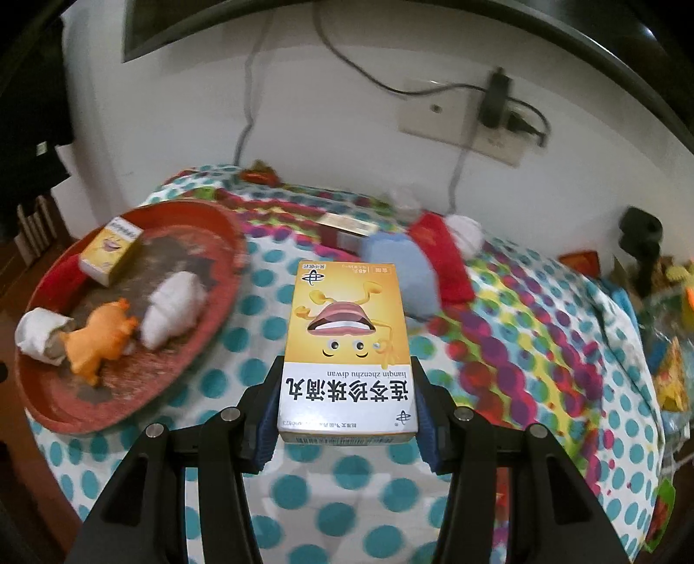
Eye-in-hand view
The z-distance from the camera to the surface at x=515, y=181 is 28.9 cm.
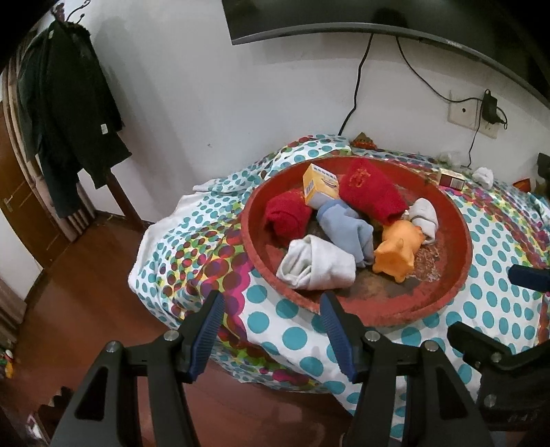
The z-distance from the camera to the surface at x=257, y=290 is 23.4 cm.
